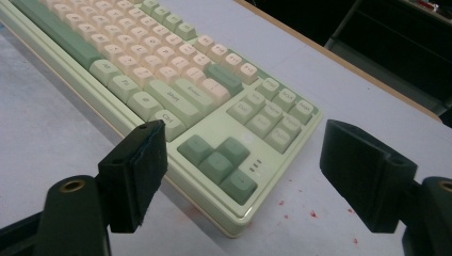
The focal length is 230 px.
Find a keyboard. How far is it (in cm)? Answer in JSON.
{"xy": [149, 72], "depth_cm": 19.3}
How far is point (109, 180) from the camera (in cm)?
6.7
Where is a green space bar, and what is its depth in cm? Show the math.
Pixel: (69, 40)
Edges: (50, 37), (63, 22)
Span in the image = √((63 − 50)² + (37 − 22)²) = 20 px
True span ≈ 1.8 cm
Depth = focal length × true span / span in the image = 230 × 1.8 / 20 = 20.7 cm
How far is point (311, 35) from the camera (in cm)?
160.5
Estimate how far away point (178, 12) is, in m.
0.36
